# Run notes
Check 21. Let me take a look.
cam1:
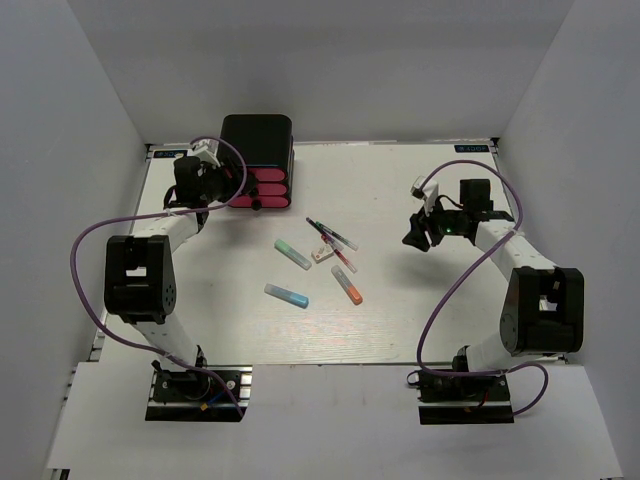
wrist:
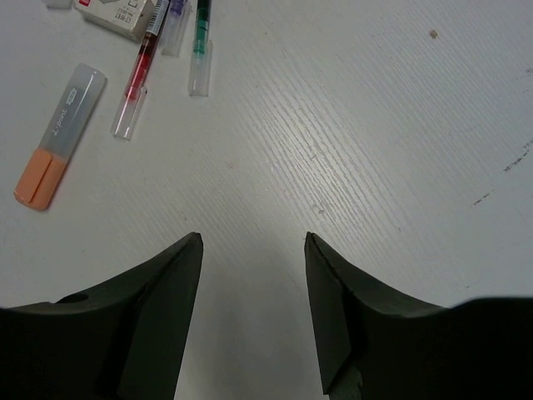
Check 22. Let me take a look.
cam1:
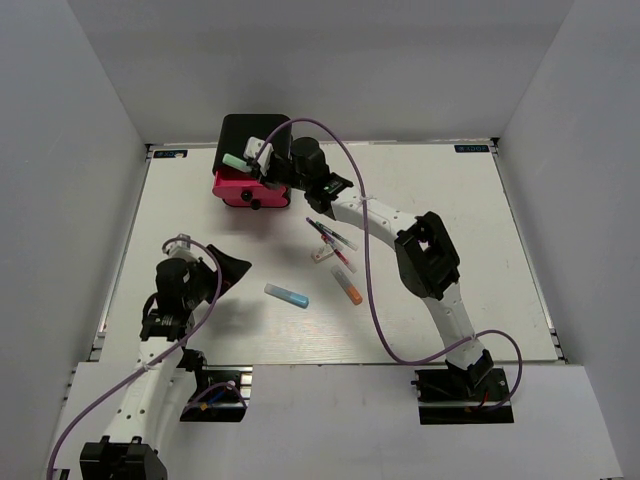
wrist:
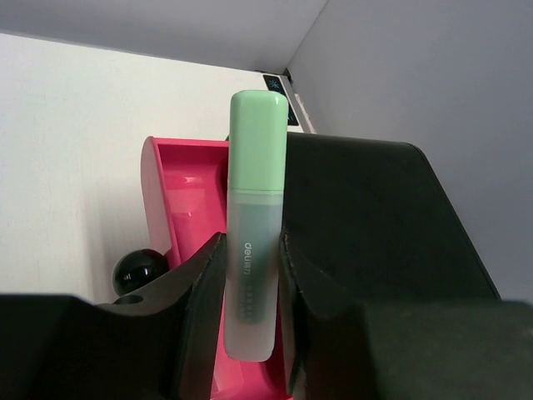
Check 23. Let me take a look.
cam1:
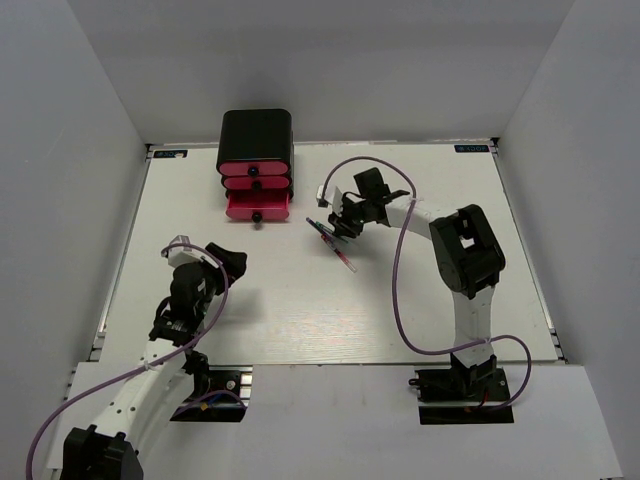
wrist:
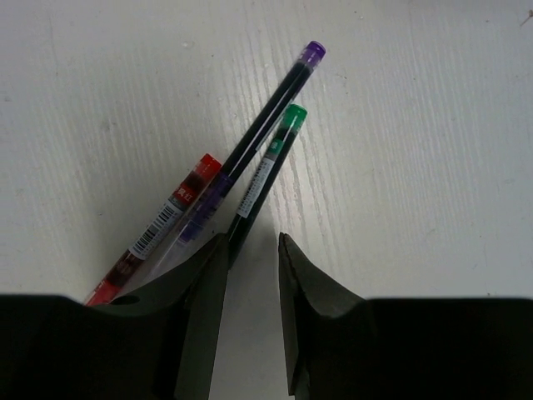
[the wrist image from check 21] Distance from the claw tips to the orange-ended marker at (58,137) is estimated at 19.2 centimetres.
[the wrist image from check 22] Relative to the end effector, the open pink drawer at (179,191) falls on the left.
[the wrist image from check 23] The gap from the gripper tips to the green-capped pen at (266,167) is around 3.5 centimetres.
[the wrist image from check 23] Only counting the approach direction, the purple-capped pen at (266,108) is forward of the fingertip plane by 5.3 centimetres.
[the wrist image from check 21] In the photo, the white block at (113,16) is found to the left of the gripper.
